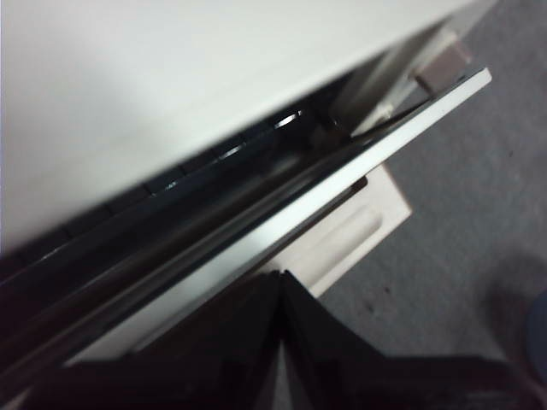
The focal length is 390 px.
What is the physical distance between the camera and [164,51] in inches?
5.19

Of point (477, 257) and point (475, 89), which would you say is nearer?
point (475, 89)

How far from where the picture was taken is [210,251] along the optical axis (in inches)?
4.94

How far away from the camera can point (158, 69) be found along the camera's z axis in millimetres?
129

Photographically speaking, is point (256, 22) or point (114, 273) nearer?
point (256, 22)

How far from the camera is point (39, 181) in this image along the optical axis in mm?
108

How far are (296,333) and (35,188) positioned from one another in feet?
0.263

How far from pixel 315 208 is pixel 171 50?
0.243 feet

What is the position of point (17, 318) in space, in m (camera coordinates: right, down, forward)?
(-0.131, 0.056, 0.195)

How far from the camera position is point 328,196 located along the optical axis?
0.474 ft

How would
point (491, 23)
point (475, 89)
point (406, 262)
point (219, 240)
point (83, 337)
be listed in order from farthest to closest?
1. point (491, 23)
2. point (406, 262)
3. point (475, 89)
4. point (219, 240)
5. point (83, 337)

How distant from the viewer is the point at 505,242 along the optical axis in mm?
400

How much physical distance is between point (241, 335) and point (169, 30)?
0.348ft

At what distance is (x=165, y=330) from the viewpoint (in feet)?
0.397

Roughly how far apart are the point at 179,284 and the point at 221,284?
14 mm

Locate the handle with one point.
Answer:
[342,239]

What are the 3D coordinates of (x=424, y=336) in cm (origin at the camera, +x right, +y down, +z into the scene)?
(12.6, 11.5, 34.0)

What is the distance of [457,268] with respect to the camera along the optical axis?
1.227 ft
